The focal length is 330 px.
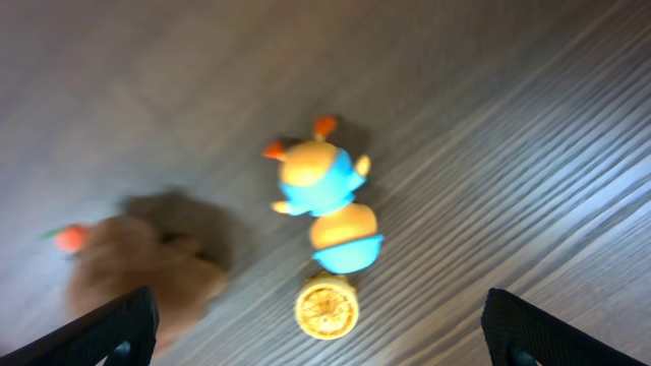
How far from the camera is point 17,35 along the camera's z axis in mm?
286

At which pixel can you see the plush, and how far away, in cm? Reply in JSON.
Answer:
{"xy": [153, 269], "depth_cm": 23.4}

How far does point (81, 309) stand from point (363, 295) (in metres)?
0.211

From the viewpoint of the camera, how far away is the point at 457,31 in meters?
0.259

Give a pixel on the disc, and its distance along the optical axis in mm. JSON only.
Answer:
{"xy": [326, 311], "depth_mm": 272}

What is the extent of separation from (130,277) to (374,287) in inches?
7.53

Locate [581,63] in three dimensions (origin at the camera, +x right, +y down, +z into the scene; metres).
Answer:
(0.202, -0.092, 0.255)

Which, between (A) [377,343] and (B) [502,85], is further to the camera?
(A) [377,343]

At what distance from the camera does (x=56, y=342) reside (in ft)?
0.203

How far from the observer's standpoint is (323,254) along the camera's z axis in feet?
0.801

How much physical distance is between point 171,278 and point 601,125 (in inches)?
13.81

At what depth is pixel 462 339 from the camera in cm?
29.0

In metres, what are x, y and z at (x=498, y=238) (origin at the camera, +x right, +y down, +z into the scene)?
(0.149, 0.048, 0.277)

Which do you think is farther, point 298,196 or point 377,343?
point 377,343

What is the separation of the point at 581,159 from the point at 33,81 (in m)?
0.472

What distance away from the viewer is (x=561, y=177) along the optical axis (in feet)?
0.875

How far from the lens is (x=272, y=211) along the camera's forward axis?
28.9cm

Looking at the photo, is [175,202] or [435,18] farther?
[175,202]

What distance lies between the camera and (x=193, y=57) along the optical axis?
0.909 feet
